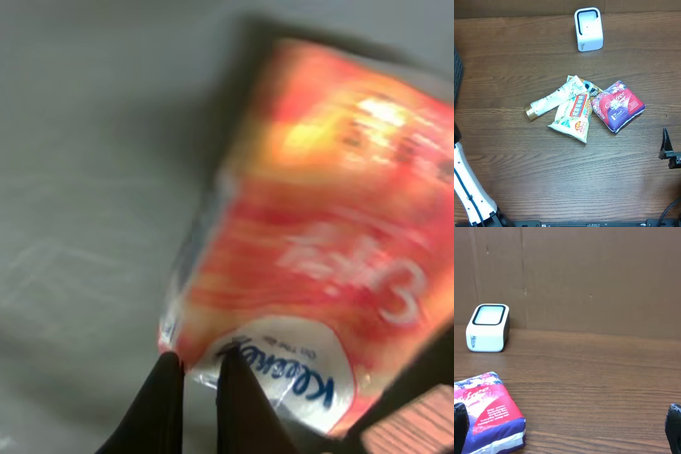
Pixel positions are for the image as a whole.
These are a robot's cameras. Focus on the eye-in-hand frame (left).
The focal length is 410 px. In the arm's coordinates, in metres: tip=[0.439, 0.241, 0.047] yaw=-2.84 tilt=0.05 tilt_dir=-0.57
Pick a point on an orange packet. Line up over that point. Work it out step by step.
Orange packet: at (342, 240)
Where the gripper would land: (189, 368)
Error right in the picture ≈ 0.035 m
Error up in the picture ≈ 0.029 m
Picture right, in the arm's axes = (cos(yaw), sin(yaw)) = (cos(-2.84), sin(-2.84)) = (-0.955, -0.297)
Picture up, in the arm's axes = (-sin(yaw), cos(yaw)) = (0.297, -0.955)
Move = error right * picture right + error up * picture up = 0.035 * (-0.955, -0.297) + 0.029 * (0.297, -0.955) = (-0.025, -0.038) m
Goal = tip + move = (0.439, 0.241) + (-0.025, -0.038) = (0.414, 0.203) m
Distance to move = sqrt((-0.025)^2 + (-0.038)^2) = 0.045 m
Lined up already (within 0.02 m)? 0.045 >= 0.02, so no
